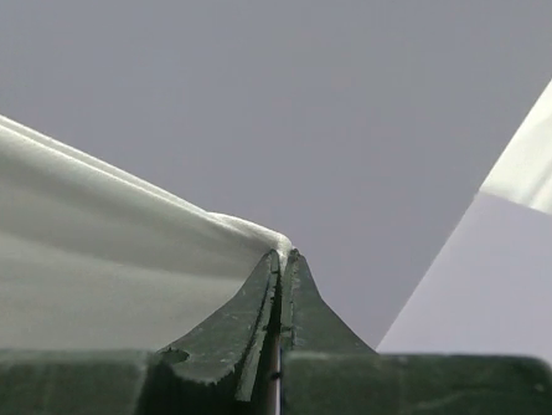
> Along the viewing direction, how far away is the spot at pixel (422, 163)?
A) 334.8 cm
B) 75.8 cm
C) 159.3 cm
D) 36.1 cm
B
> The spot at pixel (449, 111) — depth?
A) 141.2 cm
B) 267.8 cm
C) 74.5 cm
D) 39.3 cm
C
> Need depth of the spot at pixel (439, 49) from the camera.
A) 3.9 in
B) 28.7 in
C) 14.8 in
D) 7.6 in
B
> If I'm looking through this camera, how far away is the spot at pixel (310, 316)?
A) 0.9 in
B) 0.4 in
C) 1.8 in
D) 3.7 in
D
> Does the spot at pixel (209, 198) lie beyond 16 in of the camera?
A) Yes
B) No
A
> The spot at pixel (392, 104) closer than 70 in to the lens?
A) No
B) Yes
B
